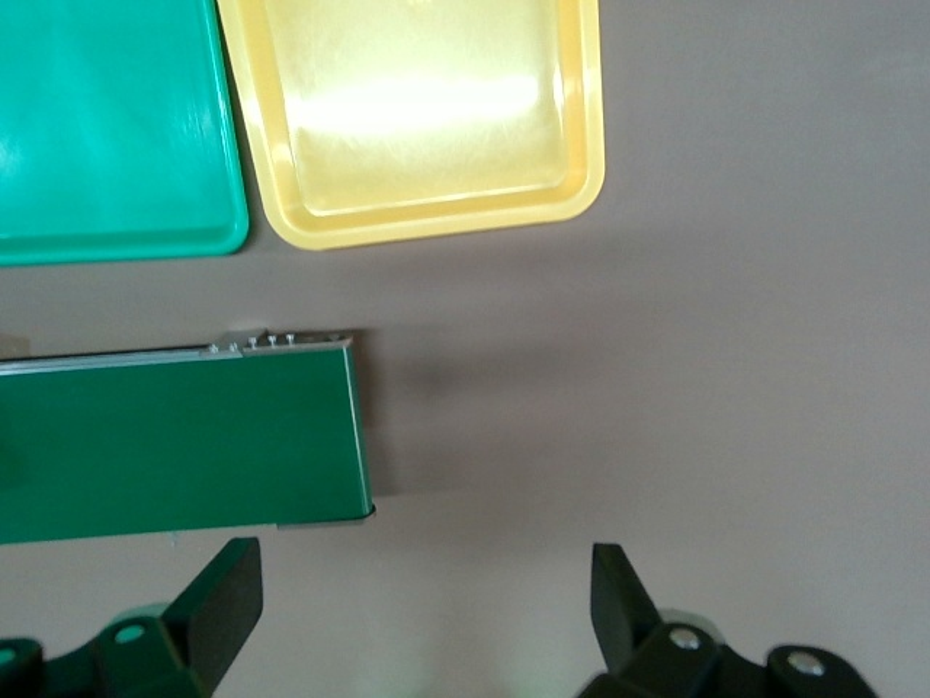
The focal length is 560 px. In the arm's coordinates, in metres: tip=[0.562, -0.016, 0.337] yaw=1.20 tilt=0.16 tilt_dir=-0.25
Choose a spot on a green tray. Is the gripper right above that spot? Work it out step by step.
Green tray: pixel (121, 159)
Spot straight below the gripper: (443, 313)
Error right in the image ≈ -0.253 m
Error up in the image ≈ 0.131 m
Image right, in the arm's axes = (cos(yaw), sin(yaw)) = (cos(1.20), sin(1.20)) = (0.362, 0.932)
Image up, in the arm's axes = (-sin(yaw), cos(yaw)) = (-0.932, 0.362)
Move = error right × image right + error up × image up = -0.253 × (0.362, 0.932) + 0.131 × (-0.932, 0.362) = (-0.214, -0.188) m
New position = tip + move = (0.562, -0.016) + (-0.214, -0.188) = (0.348, -0.204) m
Distance to move = √((-0.214)² + (-0.188)²) = 0.285 m
Lined up (within 0.02 m)? 0.285 ≥ 0.02, so no
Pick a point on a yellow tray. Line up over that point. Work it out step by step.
Yellow tray: pixel (404, 119)
Spot straight below the gripper: (443, 313)
Error right in the image ≈ -0.027 m
Error up in the image ≈ 0.157 m
Image right, in the arm's axes = (cos(yaw), sin(yaw)) = (cos(1.20), sin(1.20)) = (0.362, 0.932)
Image up, in the arm's axes = (-sin(yaw), cos(yaw)) = (-0.932, 0.362)
Move = error right × image right + error up × image up = -0.027 × (0.362, 0.932) + 0.157 × (-0.932, 0.362) = (-0.156, 0.032) m
New position = tip + move = (0.562, -0.016) + (-0.156, 0.032) = (0.406, 0.016) m
Distance to move = √((-0.156)² + 0.032²) = 0.159 m
Lined up already (within 0.02 m)? 0.159 ≥ 0.02, so no
